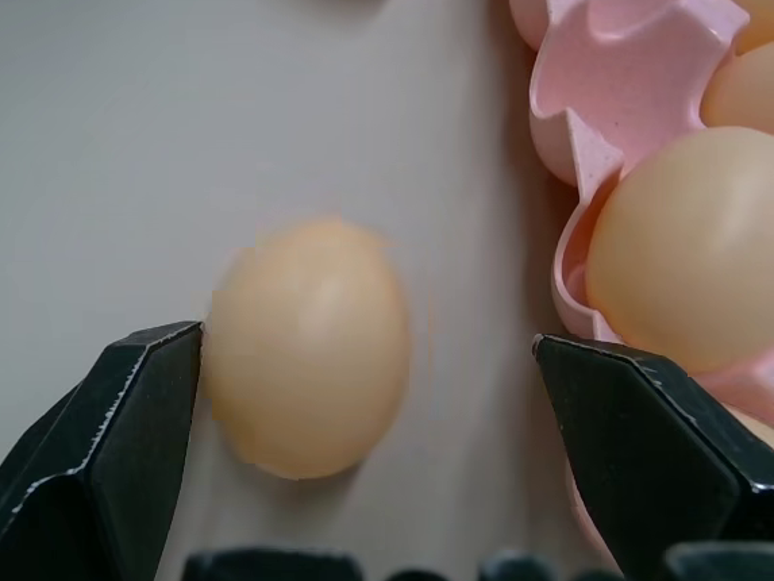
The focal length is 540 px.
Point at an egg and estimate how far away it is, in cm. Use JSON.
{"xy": [307, 362], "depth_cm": 8.4}
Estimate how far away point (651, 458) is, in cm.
6.7
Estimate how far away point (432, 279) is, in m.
0.125
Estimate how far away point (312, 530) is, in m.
0.103
